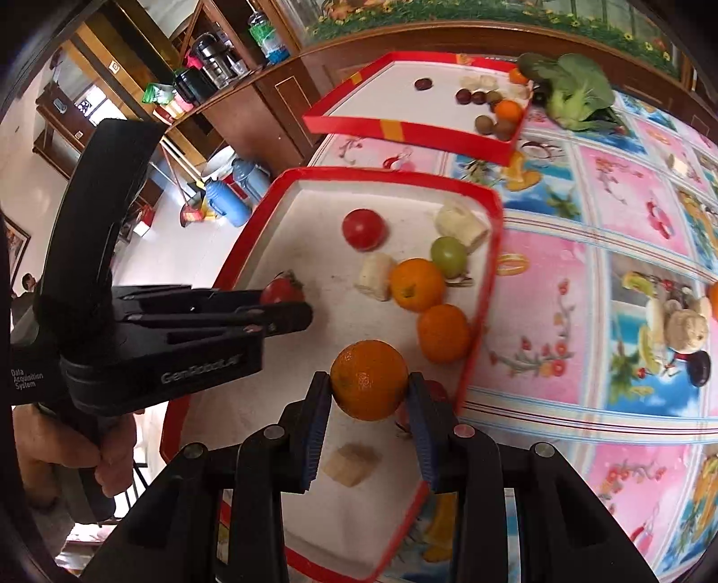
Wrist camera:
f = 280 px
**Question:** Estimate the distance from the camera to the spot at pixel [366, 236]. (Unit: m)
**Answer:** About 0.196 m

**Question:** the depth at the spot at pixel [294, 328] in m?
**Answer:** About 0.159 m

**Question:** For this photo, is the spot at pixel [447, 276] or the spot at pixel [407, 139] closer to the camera?
**Answer:** The spot at pixel [447, 276]

